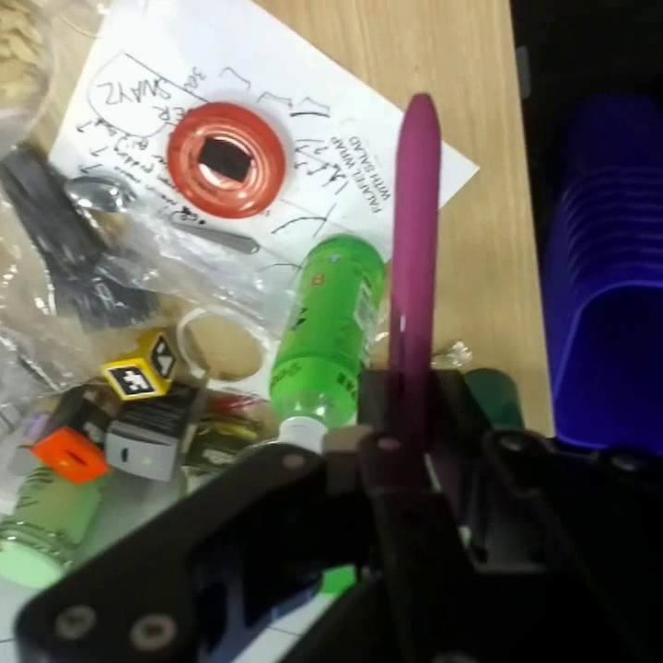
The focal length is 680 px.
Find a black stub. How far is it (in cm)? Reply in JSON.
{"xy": [219, 155], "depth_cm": 53.2}
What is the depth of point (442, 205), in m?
0.538
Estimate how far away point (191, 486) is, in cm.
77.7
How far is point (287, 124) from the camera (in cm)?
51.6
